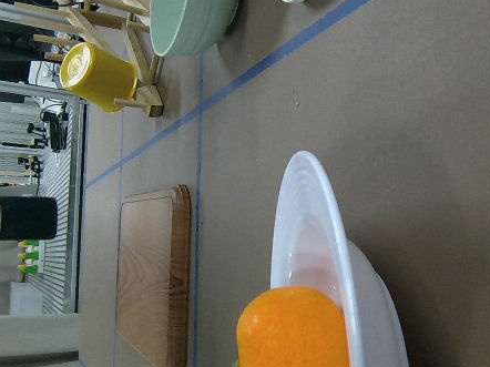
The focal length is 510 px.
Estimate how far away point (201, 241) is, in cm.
52.1
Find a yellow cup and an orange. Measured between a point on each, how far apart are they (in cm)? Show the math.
Yellow cup: pixel (92, 73), depth ≈ 63.8 cm
Orange: pixel (292, 339), depth ≈ 19.4 cm
Offset across the image ≈ 33.9 cm
Depth offset = 63.8 - 19.4 = 44.4 cm
Total distance = √(offset across the image² + depth offset²) = √(33.9² + 44.4²) = 55.9 cm
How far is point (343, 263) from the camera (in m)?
0.17
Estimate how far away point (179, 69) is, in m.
0.62
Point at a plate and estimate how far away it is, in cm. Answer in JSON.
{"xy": [314, 254], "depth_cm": 26.9}
